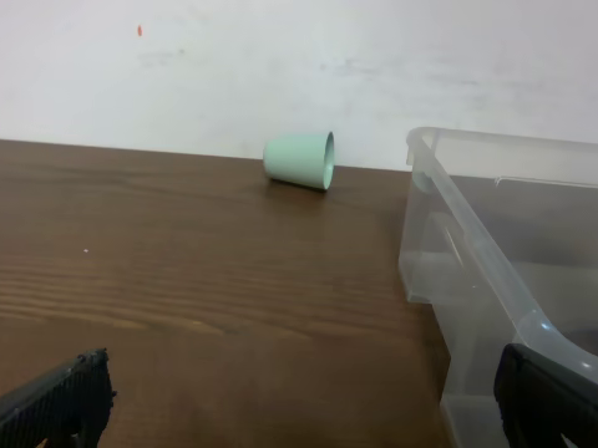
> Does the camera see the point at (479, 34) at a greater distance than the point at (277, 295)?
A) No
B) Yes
B
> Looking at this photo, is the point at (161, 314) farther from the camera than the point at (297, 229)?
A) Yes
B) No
B
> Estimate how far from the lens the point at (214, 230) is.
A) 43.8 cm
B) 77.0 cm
A
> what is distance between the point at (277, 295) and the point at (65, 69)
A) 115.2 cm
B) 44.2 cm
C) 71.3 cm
B
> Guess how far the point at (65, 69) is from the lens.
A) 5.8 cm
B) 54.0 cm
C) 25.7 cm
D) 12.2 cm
B
